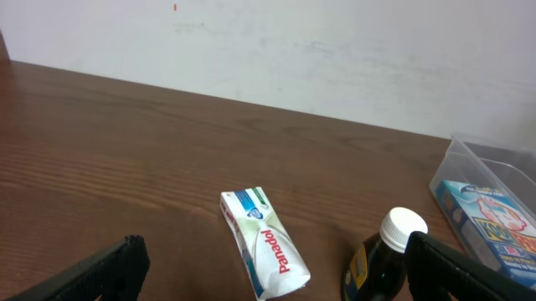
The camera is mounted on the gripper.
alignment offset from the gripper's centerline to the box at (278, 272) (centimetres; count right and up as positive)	[+0.7, -13.2]
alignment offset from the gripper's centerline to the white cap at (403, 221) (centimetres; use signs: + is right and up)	[+10.1, -6.7]
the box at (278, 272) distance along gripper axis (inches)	3.9
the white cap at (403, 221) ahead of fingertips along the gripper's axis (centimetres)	9.1
